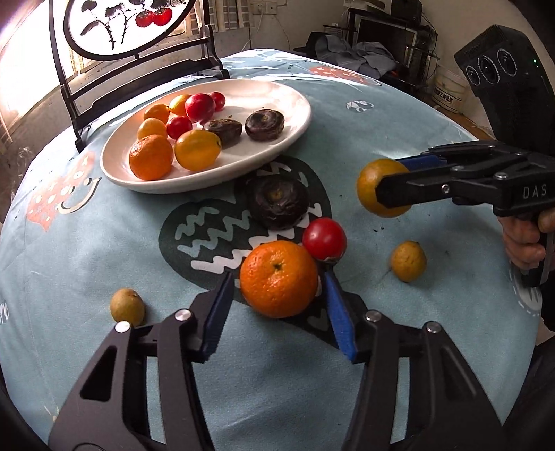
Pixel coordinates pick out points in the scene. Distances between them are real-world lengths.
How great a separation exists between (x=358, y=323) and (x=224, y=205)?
0.13 metres

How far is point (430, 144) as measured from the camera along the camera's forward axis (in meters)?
0.23

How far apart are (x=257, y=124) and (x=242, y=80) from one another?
6.09 inches

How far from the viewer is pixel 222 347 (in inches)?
4.24

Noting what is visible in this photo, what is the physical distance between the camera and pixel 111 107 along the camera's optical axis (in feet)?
0.99

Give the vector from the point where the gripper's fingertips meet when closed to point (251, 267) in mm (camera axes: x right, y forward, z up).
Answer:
(-14, -20, 10)

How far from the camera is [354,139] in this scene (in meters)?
0.23

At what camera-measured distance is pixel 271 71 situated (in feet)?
1.31

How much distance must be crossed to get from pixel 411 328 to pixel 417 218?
128 millimetres

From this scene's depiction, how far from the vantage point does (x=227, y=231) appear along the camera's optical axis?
157 mm

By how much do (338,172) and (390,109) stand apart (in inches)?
8.41

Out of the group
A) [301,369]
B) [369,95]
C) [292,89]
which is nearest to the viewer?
[301,369]

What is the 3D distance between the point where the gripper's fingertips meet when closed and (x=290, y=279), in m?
0.03

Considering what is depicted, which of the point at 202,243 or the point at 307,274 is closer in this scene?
the point at 307,274

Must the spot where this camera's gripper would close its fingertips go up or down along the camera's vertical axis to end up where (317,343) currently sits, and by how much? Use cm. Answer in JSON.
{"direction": "down", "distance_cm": 3.8}

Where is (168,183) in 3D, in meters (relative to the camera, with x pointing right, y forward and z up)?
(-0.078, 0.138, 0.026)

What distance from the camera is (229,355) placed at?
105mm

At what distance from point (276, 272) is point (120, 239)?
5.61 inches

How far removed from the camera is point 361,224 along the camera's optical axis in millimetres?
162

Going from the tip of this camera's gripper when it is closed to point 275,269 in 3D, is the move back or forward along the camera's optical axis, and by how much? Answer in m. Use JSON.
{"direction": "back", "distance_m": 0.024}

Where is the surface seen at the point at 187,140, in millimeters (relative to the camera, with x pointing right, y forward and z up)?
(-77, 162, 68)

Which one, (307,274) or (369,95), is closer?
(307,274)

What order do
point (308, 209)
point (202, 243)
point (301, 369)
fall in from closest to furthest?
1. point (301, 369)
2. point (202, 243)
3. point (308, 209)

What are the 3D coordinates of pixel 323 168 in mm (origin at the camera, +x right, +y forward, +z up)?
(44, 198, 49)

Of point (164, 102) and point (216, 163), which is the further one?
point (164, 102)

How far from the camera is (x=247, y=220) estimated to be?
16.5 centimetres

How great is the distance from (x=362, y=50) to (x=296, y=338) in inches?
56.98
